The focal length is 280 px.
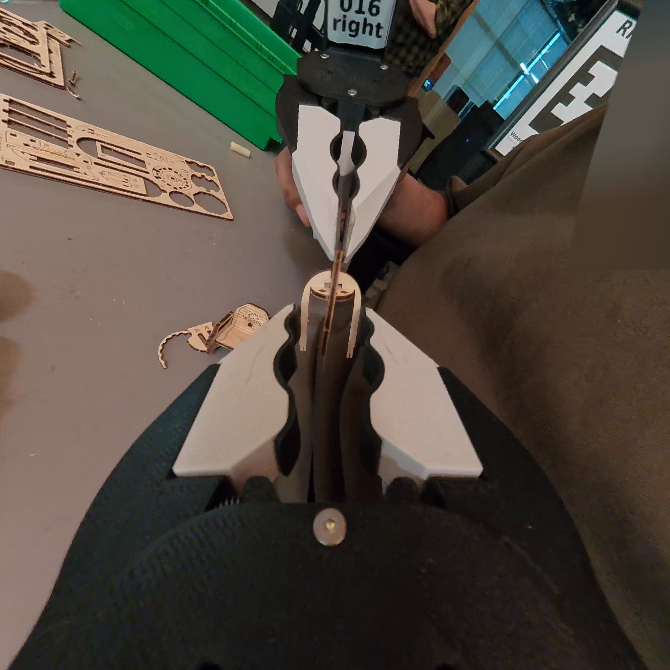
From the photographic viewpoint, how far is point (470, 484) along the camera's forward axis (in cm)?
6.1

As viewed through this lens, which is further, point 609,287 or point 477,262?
point 477,262

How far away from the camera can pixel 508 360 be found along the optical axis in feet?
0.60

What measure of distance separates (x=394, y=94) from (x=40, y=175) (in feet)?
0.84

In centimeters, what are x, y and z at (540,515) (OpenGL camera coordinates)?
(4.1, -3.6, -5.6)

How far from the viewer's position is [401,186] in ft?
1.08

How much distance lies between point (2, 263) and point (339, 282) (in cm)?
19.7

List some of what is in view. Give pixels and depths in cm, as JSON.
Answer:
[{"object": "green bin", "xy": [203, 61], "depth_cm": 36.0}]

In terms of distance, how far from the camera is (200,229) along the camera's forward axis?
0.27 metres

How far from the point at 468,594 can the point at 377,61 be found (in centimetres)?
26.9

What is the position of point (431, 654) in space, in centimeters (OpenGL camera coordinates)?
(1.3, -4.3, -3.8)

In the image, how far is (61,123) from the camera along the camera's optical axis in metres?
0.24

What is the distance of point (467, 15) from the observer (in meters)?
1.76

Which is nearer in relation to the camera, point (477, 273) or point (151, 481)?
point (151, 481)

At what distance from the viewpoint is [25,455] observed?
0.419ft

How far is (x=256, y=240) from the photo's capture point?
0.31 m

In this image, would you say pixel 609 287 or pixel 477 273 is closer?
pixel 609 287

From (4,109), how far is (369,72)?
0.916 ft
